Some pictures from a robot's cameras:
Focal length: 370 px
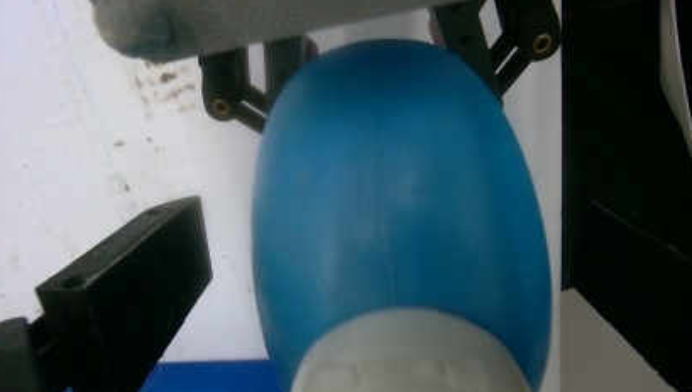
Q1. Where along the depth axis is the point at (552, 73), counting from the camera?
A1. 21.2 cm

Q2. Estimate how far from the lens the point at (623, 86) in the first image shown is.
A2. 29.0 cm

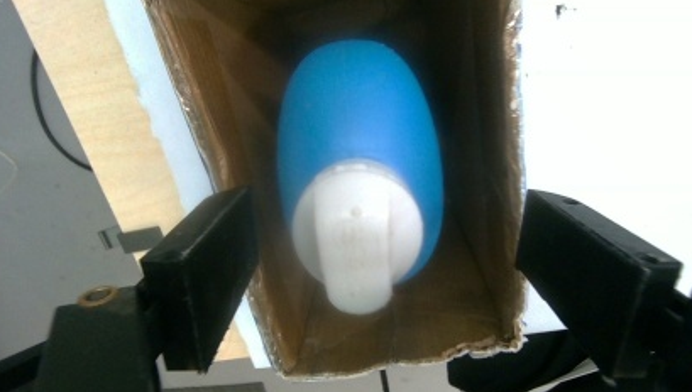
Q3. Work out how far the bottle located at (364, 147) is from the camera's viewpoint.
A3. 10.0 cm

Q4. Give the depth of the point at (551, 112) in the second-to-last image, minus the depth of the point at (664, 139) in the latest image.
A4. -4.0 cm

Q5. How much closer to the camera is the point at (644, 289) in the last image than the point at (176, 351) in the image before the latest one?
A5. 24.2 cm

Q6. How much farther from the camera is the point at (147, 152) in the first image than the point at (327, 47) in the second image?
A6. 13.6 cm

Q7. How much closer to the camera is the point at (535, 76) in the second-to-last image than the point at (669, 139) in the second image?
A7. 4.3 cm

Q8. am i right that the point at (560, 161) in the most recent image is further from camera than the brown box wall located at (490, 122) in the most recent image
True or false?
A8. True

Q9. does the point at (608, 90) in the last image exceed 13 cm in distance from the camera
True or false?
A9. True

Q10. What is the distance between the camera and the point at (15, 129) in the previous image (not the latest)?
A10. 26.0 cm

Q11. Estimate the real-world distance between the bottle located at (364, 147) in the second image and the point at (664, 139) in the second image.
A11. 27.4 cm

